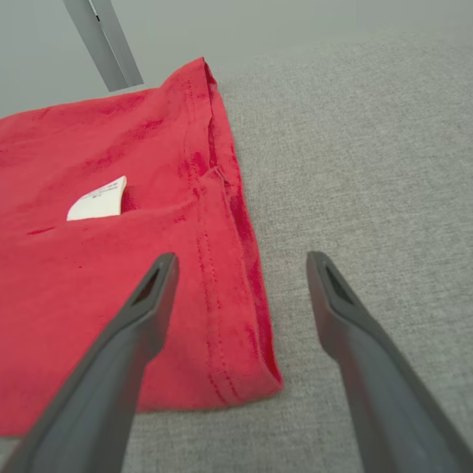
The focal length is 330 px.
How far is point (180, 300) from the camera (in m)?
0.123
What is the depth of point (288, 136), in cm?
19.8
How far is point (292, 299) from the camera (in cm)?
12.9
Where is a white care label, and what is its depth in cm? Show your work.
Location: (100, 204)
Opposite edges: (69, 220), (122, 194)
Size in the image = √((122 - 69)² + (220 - 194)²) = 59 px
True size ≈ 3.0 cm
Depth = focal length · true size / size in the image = 330 · 3.0 / 59 = 16.8 cm
